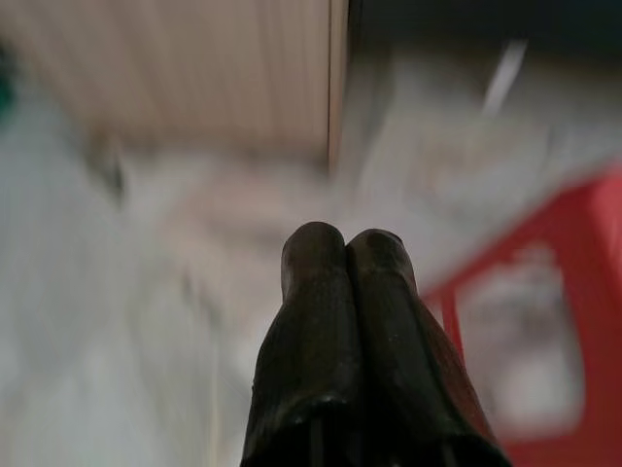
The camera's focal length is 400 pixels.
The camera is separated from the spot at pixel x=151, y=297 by 78 cm.
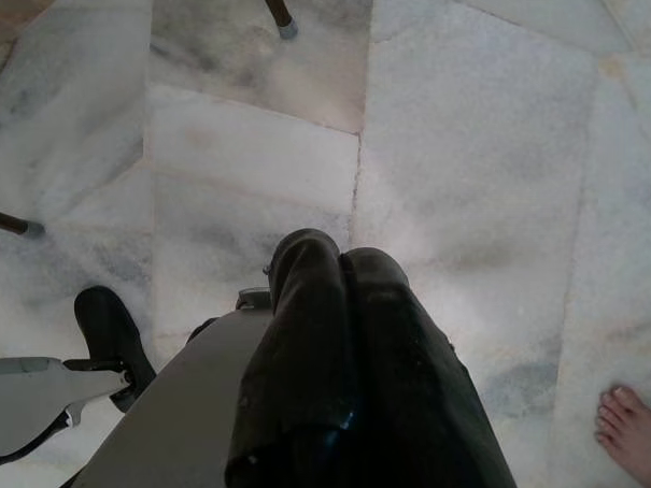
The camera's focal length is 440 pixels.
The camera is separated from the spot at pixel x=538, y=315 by 64 cm.
